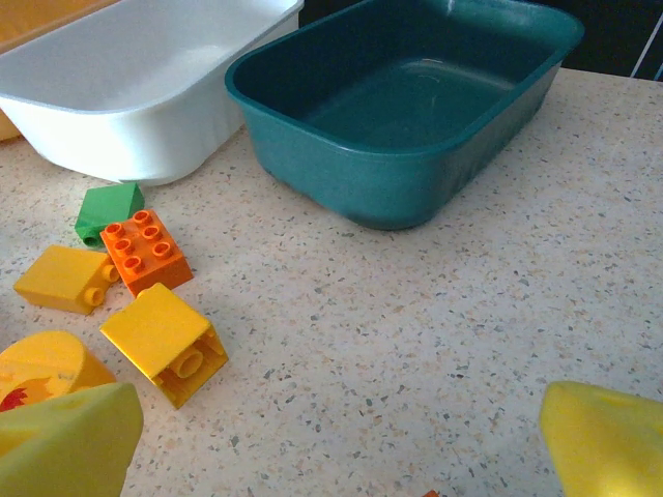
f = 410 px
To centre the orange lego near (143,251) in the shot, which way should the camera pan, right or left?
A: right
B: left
B

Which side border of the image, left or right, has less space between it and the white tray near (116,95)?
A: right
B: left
B

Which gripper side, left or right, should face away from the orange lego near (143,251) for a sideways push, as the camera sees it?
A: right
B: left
A

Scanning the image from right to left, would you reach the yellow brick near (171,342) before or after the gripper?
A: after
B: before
A

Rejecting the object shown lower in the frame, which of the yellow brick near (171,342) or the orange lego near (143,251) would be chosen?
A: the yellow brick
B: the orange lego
B

